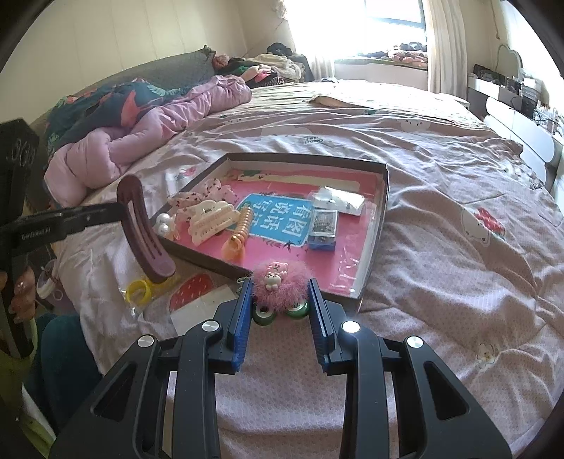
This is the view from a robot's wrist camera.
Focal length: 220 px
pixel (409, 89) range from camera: 1072 millimetres
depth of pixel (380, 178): 294 millimetres
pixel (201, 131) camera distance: 743 millimetres
